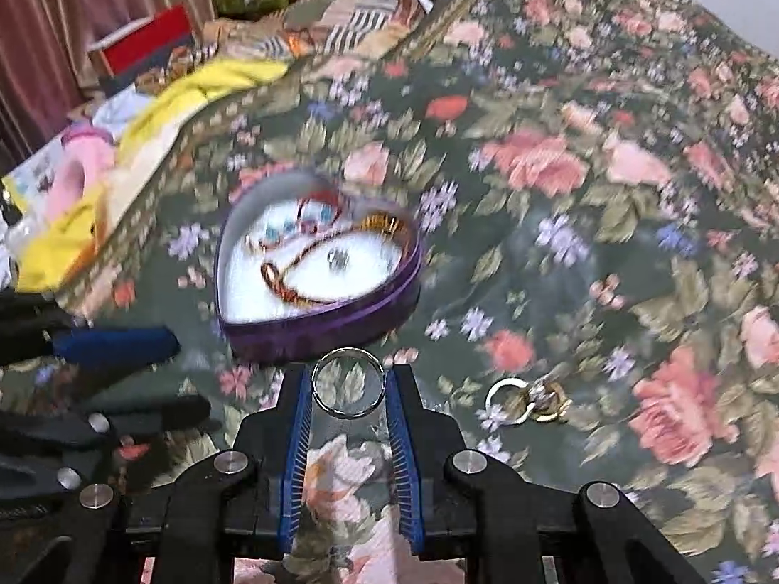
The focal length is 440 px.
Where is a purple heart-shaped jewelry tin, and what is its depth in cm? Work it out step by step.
Position in the image: (349, 322)
Opposite edges: (216, 265), (421, 265)
Apparent span = 421 − 216 = 205 px
True span ≈ 9.6 cm
Depth = focal length × true span ÷ apparent span = 440 × 9.6 ÷ 205 = 20.6 cm
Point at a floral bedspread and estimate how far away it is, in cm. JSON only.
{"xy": [630, 191], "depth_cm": 21.0}
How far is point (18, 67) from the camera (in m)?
1.149
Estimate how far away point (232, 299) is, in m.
0.193
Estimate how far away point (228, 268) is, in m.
0.207
